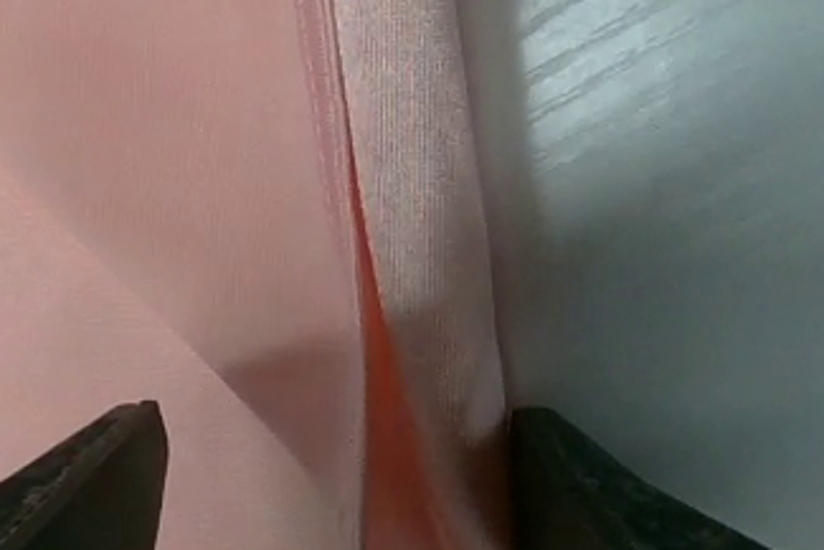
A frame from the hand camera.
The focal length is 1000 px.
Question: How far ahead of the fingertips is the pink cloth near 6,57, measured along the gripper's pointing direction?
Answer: Roughly 6.2 centimeters.

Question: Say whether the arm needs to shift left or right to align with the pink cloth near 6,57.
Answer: Going by the photo, left.

